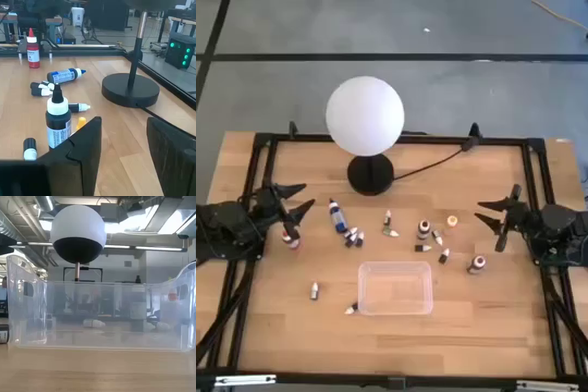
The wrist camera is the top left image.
claw tip to the black-and-white bottle located at column 58, row 120 distance - 0.14 metres
